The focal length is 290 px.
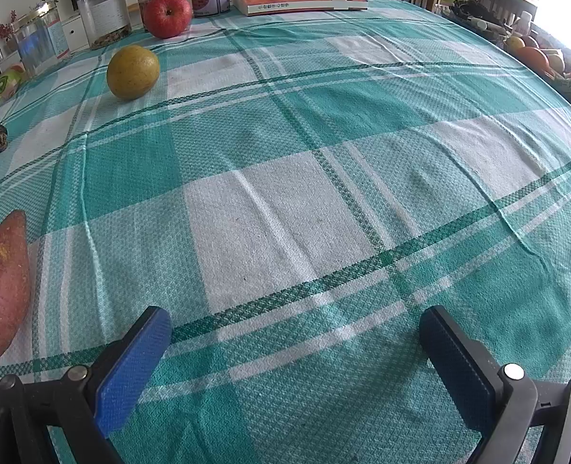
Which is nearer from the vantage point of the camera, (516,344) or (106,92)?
(516,344)

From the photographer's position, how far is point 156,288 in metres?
0.120

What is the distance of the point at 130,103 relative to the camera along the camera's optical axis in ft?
0.704

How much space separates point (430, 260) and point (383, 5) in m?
0.561

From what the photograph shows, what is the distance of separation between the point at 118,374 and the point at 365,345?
0.088m

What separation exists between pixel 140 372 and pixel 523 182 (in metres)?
0.243

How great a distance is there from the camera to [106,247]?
133 millimetres

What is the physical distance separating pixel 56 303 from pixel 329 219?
14.9 cm

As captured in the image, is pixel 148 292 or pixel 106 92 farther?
pixel 106 92

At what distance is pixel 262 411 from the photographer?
9.3 centimetres

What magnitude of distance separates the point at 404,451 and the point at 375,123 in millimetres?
191

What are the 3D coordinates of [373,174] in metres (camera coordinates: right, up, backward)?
(0.050, 0.032, -0.159)

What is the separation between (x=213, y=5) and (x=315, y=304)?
485 mm

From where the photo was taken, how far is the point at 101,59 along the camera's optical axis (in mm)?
305

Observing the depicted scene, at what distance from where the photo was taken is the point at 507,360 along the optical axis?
94mm

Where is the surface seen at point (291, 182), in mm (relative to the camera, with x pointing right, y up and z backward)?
(3, 26, -156)

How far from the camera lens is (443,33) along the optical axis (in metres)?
0.341

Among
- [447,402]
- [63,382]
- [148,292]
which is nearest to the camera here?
[63,382]

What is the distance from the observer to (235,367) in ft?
0.338

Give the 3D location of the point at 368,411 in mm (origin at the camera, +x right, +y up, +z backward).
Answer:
(30, -67, -91)

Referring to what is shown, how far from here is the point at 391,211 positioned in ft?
0.472

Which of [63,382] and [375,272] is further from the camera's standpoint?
[375,272]

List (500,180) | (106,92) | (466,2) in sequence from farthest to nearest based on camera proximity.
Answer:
(466,2)
(106,92)
(500,180)
